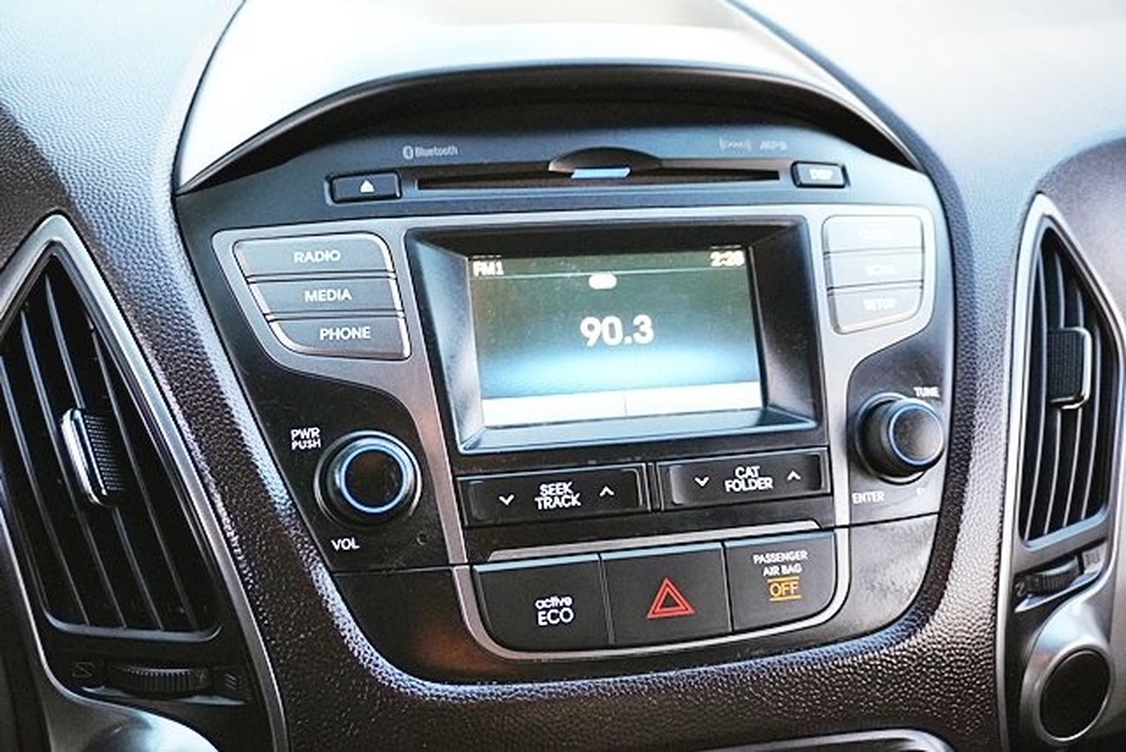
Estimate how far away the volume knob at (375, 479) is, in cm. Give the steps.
Edge pixels: (318, 479), (420, 479)
Real size ≈ 3.0 cm
Size in pixels = 420 - 318 = 102 px
Focal length ≈ 1340 px
Depth = focal length · real size / size in pixels = 1340 · 3.0 / 102 = 39.4 cm
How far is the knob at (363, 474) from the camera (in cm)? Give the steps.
Edge pixels: (318, 482), (420, 482)
Real size ≈ 3.0 cm
Size in pixels = 420 - 318 = 102 px
Depth = focal length · real size / size in pixels = 1340 · 3.0 / 102 = 39.4 cm
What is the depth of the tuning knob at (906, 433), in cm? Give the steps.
Edge pixels: (856, 438), (946, 438)
Real size ≈ 3.0 cm
Size in pixels = 946 - 856 = 90 px
Depth = focal length · real size / size in pixels = 1340 · 3.0 / 90 = 44.7 cm
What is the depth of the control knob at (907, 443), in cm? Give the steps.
Edge pixels: (857, 438), (946, 438)
Real size ≈ 2.9 cm
Size in pixels = 946 - 857 = 89 px
Depth = focal length · real size / size in pixels = 1340 · 2.9 / 89 = 43.7 cm
